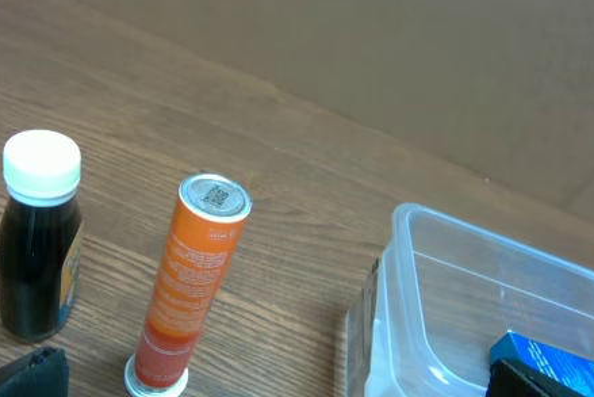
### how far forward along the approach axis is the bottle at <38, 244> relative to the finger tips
Around 9.6 centimeters

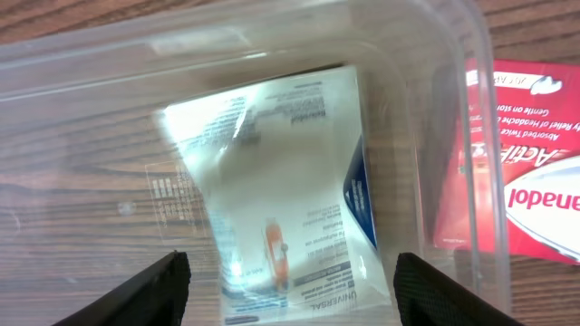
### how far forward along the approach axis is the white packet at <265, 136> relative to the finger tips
Around 4.3 centimeters

